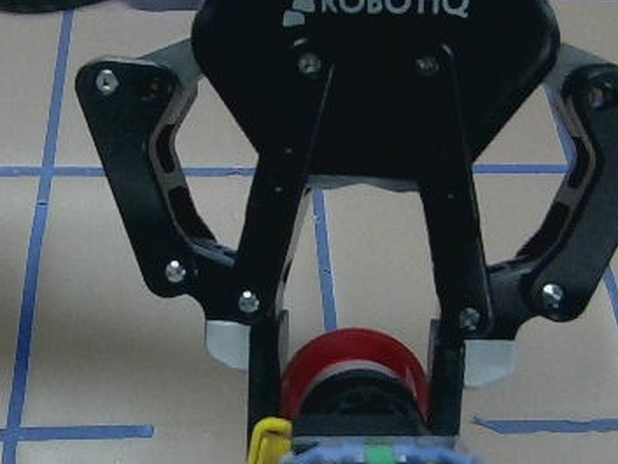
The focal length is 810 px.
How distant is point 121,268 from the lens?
658 millimetres

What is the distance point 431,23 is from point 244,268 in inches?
2.96

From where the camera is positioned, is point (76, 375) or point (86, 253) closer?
point (76, 375)

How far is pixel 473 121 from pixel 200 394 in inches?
17.85

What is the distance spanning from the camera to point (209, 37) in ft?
0.619

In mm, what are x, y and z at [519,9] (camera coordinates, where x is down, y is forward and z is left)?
(-49, 181, -46)

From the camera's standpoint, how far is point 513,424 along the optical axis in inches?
24.07

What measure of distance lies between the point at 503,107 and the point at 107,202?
54.9cm

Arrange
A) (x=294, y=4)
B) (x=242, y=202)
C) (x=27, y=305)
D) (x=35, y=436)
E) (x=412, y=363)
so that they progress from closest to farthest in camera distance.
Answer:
(x=294, y=4) < (x=412, y=363) < (x=35, y=436) < (x=27, y=305) < (x=242, y=202)

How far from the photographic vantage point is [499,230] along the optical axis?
710 mm

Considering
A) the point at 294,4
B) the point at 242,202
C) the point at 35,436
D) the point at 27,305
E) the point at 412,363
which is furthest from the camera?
the point at 242,202

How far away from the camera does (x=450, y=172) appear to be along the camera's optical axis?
19.4cm

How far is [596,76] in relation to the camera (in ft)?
0.611

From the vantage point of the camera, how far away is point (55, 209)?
26.99 inches

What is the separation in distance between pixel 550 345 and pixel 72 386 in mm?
371

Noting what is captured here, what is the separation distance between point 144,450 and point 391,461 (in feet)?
1.481

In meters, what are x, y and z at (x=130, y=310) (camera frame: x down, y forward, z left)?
(0.062, 0.637, 0.141)

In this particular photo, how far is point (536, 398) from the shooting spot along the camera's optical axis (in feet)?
2.050

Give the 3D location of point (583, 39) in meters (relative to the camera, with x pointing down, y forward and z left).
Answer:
(-0.199, 0.858, -0.283)

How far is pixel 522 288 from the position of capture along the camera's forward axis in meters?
0.201

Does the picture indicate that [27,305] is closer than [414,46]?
No

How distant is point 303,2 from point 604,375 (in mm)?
537

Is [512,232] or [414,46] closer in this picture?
[414,46]
